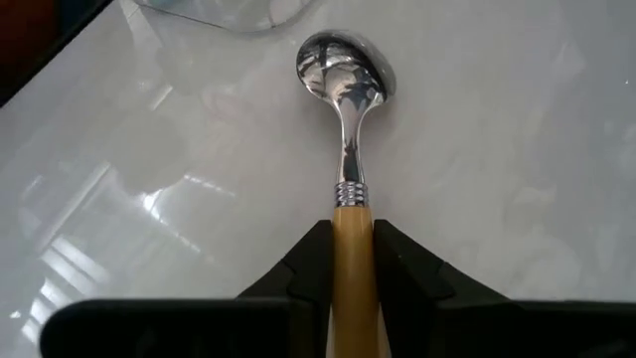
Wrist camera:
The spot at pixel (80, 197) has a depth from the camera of 5.5 inches.
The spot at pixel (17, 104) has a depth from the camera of 6.8 inches.
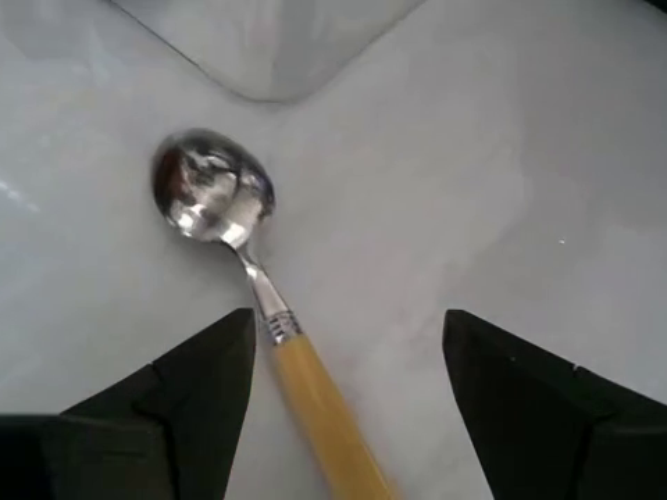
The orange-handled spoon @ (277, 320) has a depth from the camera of 6.0 inches.
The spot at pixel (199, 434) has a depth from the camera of 2.7 inches.
